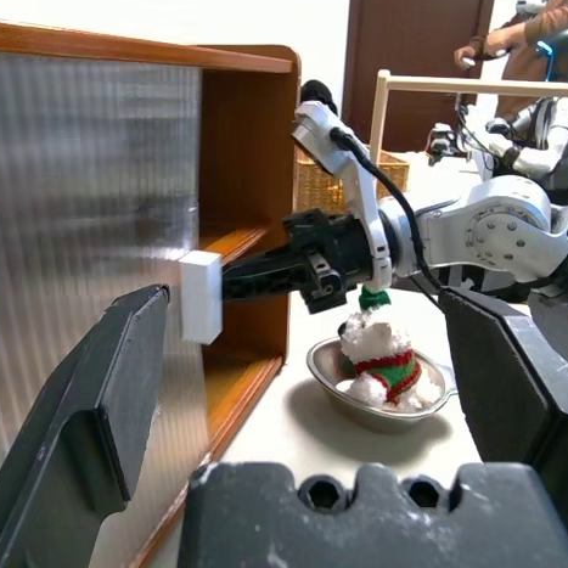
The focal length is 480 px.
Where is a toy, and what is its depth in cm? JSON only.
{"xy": [389, 382], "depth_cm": 42.8}
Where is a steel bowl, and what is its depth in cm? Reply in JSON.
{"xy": [330, 366], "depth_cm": 48.2}
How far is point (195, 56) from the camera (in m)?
0.259
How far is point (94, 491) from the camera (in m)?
0.073
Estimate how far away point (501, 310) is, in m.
0.090
